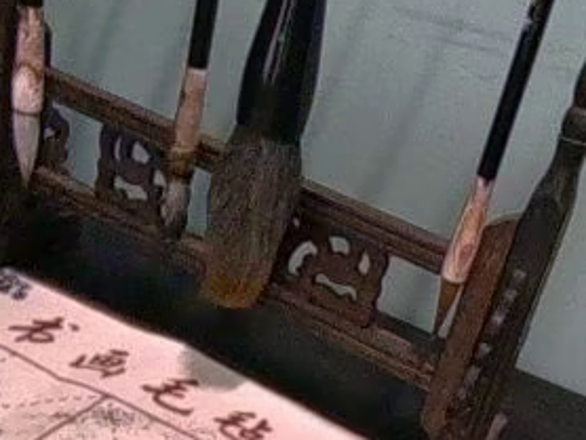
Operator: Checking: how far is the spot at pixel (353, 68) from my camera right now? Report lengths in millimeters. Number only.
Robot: 435
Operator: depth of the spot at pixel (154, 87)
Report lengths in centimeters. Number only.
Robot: 49.6
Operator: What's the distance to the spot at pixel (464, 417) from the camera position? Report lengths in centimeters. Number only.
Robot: 27.2
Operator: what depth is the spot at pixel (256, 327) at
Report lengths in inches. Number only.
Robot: 16.1
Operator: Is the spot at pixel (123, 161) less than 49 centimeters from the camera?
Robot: yes
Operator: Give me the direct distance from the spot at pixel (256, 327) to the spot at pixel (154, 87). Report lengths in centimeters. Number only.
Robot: 16.4
